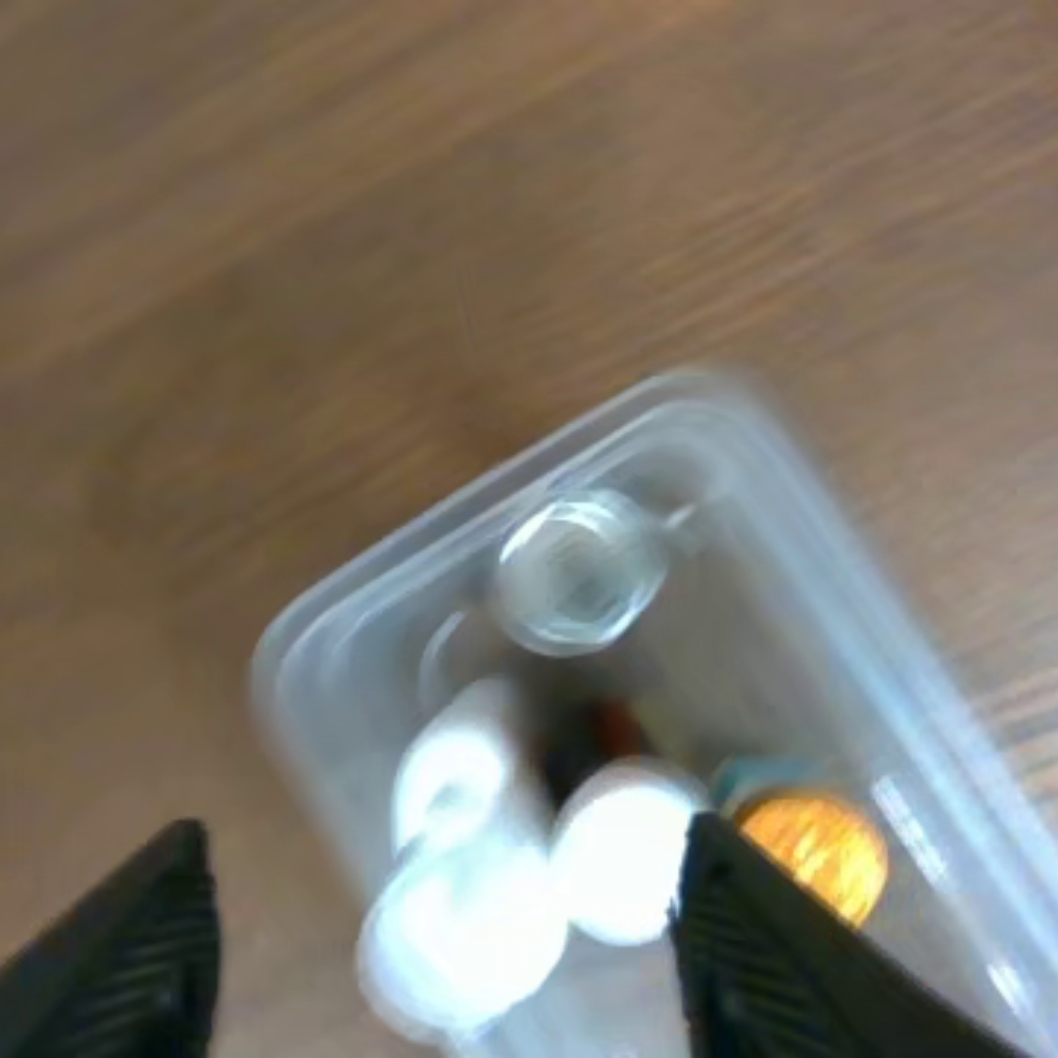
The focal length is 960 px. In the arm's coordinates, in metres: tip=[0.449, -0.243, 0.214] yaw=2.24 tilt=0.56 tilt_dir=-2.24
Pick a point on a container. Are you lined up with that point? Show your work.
Container: at (777, 665)
Where the gripper would land: (527, 724)
Offset right in the picture ≈ 0.073 m
Offset up in the picture ≈ 0.010 m
Picture right, in the arm's axes = (cos(yaw), sin(yaw)) = (cos(2.24), sin(2.24)) = (-0.620, 0.784)
Picture up, in the arm's axes = (-sin(yaw), cos(yaw)) = (-0.784, -0.620)
Move = offset right × picture right + offset up × picture up = 0.073 × (-0.620, 0.784) + 0.010 × (-0.784, -0.620) = (-0.053, 0.051) m
New position = tip + move = (0.449, -0.243) + (-0.053, 0.051) = (0.396, -0.192) m
Length of the move = √((-0.053)² + 0.051²) = 0.074 m
Lined up (within 0.02 m)? 0.074 ≥ 0.02, so no
